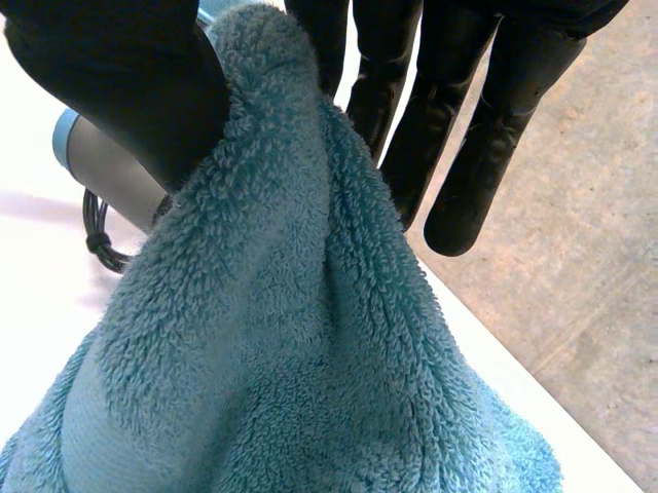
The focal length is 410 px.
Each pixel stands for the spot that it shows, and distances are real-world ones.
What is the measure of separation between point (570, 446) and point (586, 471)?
0.126ft

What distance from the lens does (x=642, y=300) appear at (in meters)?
0.620

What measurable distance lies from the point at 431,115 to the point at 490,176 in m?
0.028

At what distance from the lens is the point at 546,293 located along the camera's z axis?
72.8 centimetres

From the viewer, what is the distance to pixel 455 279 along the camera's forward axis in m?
0.871

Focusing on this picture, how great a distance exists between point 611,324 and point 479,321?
8.87 inches

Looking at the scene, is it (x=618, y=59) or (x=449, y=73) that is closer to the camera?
(x=449, y=73)

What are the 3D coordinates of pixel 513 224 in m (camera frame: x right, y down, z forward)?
(0.368, -0.037, 0.789)

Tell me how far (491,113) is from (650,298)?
68.0 cm

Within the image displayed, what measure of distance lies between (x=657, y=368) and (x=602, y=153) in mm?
352

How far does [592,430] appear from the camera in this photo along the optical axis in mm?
648

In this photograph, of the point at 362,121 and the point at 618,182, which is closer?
the point at 362,121

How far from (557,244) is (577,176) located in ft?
0.414

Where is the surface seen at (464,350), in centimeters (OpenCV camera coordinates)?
(23.8, 18.5, 69.4)

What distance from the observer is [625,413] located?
0.619 m

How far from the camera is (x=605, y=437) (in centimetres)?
63.5

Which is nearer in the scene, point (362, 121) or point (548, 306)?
point (362, 121)

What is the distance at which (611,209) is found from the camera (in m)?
0.666

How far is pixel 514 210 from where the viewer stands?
790 mm

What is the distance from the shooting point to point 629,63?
26.38 inches

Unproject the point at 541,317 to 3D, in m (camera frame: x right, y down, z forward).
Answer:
(0.391, 0.136, 0.729)
